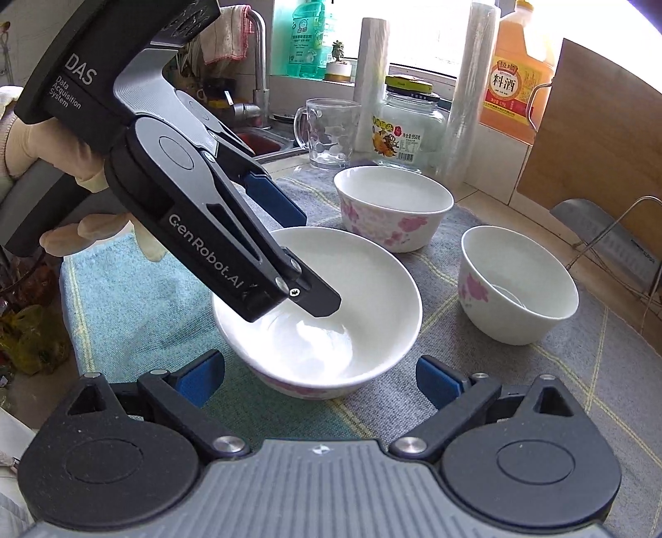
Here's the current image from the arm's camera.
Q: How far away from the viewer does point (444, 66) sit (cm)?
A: 50.0cm.
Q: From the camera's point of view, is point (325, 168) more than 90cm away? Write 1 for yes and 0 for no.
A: 0
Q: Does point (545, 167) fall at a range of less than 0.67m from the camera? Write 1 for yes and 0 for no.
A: 1
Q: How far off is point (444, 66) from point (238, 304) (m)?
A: 0.681m.
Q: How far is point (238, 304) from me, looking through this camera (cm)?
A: 10.6cm.
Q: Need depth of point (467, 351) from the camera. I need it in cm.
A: 20.0cm.
